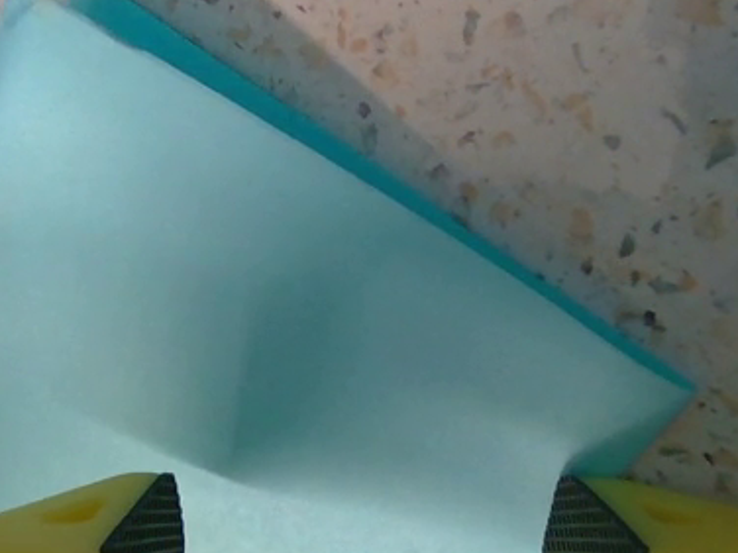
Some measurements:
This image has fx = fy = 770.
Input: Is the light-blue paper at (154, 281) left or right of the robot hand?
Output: left
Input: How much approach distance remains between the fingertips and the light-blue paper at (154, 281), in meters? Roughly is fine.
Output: 0.02 m
